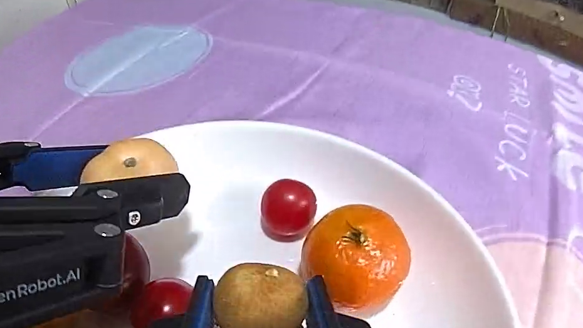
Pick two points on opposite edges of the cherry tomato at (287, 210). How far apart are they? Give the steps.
Physical size: about 2.8 cm
Edges: (259, 210), (316, 210)
Size in pixels = 316 - 259 = 57 px
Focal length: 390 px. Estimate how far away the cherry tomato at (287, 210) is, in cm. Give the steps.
Distance = focal length * physical size / size in pixels = 390 * 2.8 / 57 = 19.2 cm
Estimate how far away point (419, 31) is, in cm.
37.7
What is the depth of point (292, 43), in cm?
36.4
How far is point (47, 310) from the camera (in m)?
0.077
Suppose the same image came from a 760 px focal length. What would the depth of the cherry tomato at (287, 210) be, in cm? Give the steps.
Distance = focal length * physical size / size in pixels = 760 * 2.8 / 57 = 37.3 cm
